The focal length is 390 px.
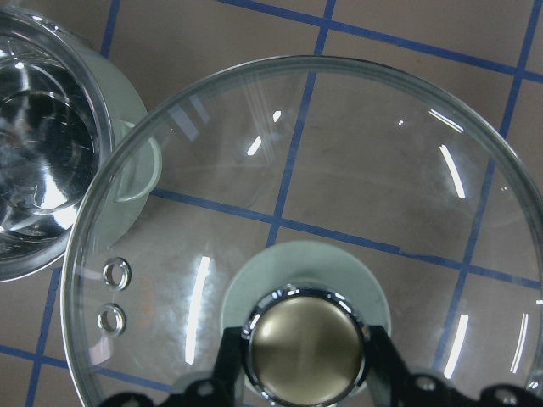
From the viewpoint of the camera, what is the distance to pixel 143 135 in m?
0.20

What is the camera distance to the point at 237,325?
6.20 inches

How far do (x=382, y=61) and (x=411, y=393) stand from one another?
1.377 feet

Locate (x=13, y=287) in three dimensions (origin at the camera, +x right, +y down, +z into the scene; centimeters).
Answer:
(-32.1, 10.5, 47.6)

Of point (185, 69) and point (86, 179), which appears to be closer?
point (86, 179)

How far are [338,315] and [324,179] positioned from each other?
0.32 metres

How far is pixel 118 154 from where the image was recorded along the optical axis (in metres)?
0.20

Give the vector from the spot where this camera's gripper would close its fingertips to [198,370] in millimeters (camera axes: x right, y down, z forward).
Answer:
(-64, 54, 105)

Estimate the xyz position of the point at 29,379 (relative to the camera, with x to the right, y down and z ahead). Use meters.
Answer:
(-0.308, 0.222, 0.484)

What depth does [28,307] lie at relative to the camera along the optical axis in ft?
1.57

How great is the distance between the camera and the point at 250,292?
158 millimetres

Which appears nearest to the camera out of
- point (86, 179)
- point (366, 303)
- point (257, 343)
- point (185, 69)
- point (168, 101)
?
point (257, 343)

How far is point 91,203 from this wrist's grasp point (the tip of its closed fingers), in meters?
0.12

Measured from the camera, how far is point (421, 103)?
0.644 feet

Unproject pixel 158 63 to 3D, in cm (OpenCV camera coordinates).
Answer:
(-13.8, -16.1, 45.8)

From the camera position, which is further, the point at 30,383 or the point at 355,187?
the point at 30,383

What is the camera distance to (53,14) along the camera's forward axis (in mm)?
455

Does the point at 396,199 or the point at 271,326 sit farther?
the point at 396,199

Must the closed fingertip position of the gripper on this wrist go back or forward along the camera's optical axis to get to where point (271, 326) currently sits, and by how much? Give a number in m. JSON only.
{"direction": "back", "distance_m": 0.023}

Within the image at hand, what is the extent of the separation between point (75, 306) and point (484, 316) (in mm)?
393

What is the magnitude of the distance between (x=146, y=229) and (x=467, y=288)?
0.34 metres

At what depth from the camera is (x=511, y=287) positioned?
1.387 feet

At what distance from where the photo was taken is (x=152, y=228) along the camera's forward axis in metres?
0.37

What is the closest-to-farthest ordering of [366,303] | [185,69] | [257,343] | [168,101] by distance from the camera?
[257,343], [366,303], [168,101], [185,69]

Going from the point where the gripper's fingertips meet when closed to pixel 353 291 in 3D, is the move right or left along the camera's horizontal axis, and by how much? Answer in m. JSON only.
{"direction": "right", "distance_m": 0.020}

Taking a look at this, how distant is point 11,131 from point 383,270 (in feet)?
1.45

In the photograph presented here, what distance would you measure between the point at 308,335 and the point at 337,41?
399 millimetres
